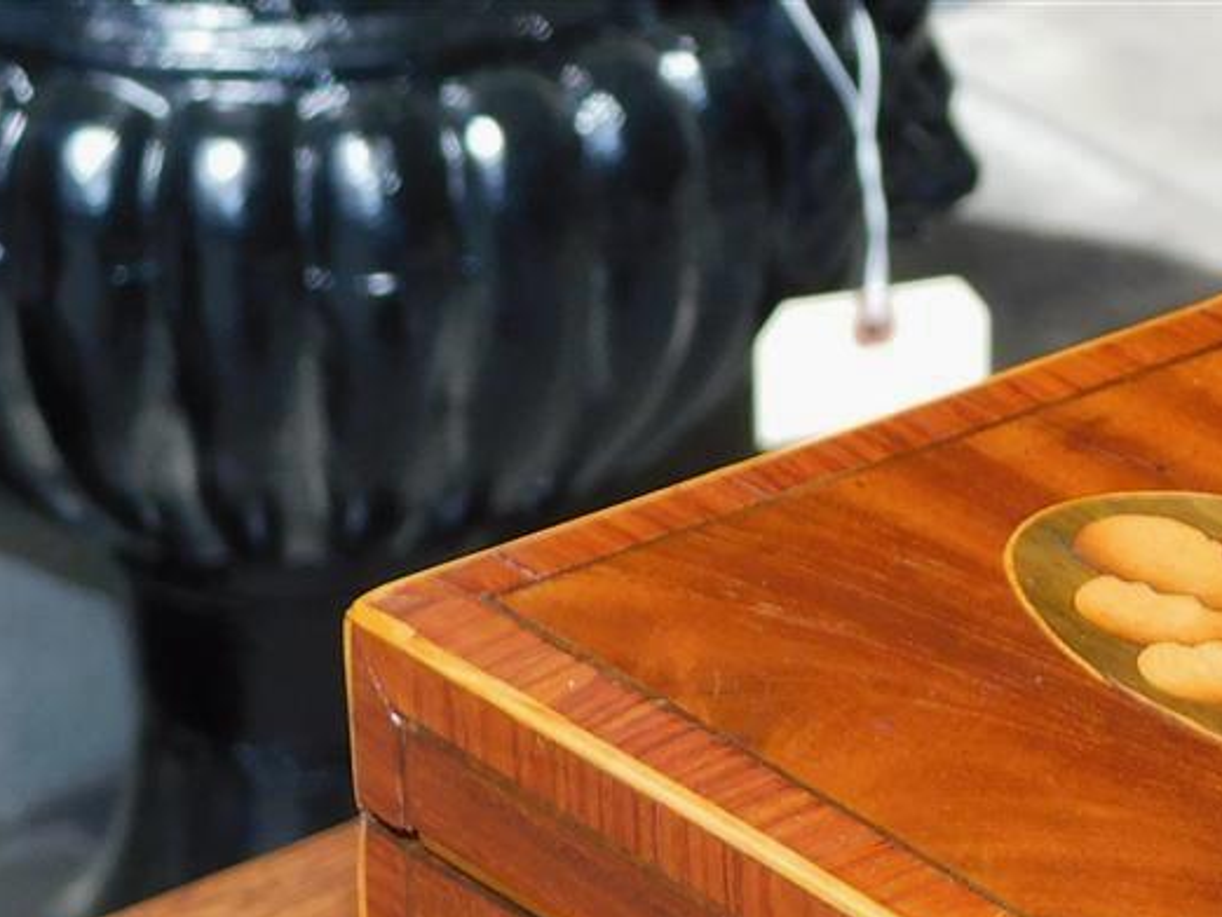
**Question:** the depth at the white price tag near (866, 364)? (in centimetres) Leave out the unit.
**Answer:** 96.0

